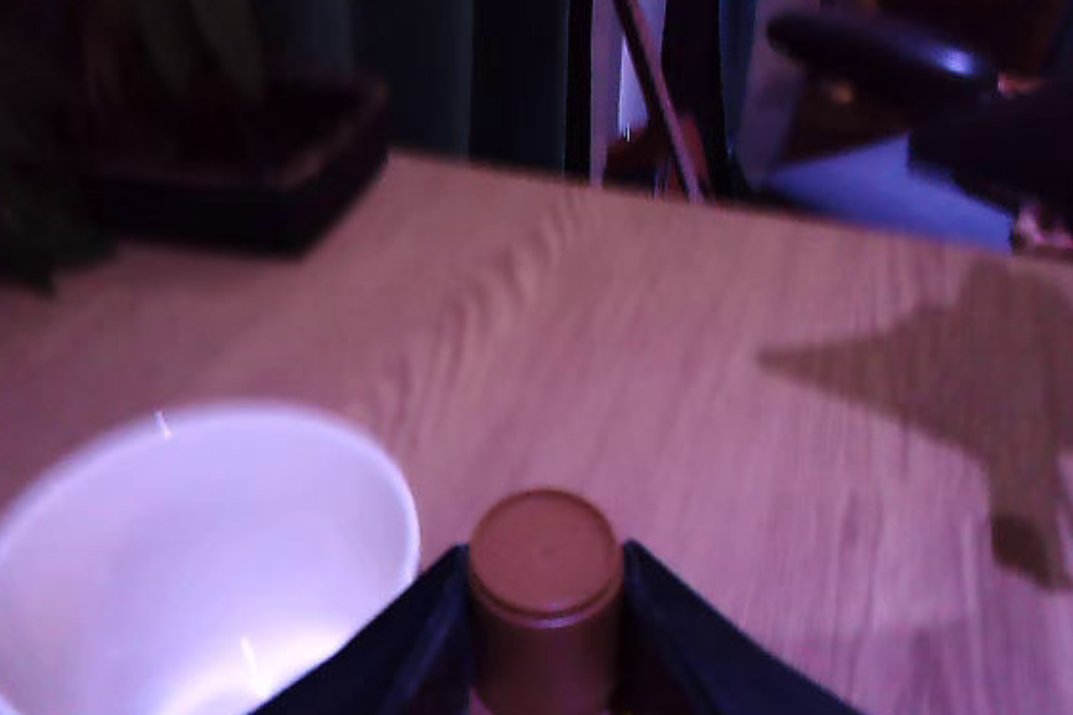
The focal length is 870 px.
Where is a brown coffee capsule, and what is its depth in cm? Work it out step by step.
Location: (546, 559)
Edge pixels: (477, 624), (618, 624)
Span in pixels = 618 - 477 = 141 px
True span ≈ 1.8 cm
Distance = focal length * true span / span in pixels = 870 * 1.8 / 141 = 11.1 cm
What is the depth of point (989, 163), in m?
0.203
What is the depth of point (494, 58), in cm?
82.6
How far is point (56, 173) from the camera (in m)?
0.378
